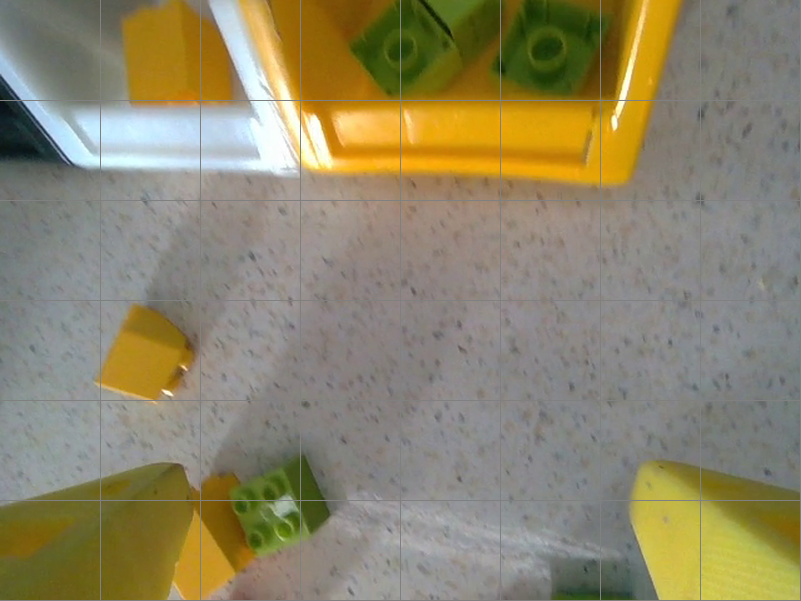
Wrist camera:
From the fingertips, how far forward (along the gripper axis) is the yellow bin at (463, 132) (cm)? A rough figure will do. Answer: ~10 cm
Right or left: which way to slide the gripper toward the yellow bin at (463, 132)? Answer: right
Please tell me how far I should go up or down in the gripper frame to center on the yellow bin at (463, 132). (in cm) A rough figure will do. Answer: 5 cm up
